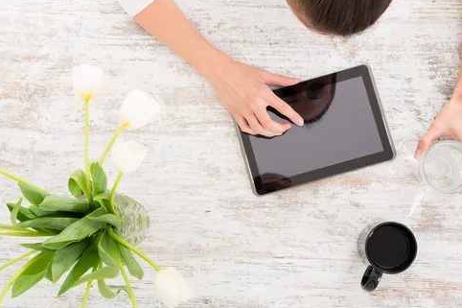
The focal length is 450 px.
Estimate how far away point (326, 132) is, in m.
0.84
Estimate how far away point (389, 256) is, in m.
0.79
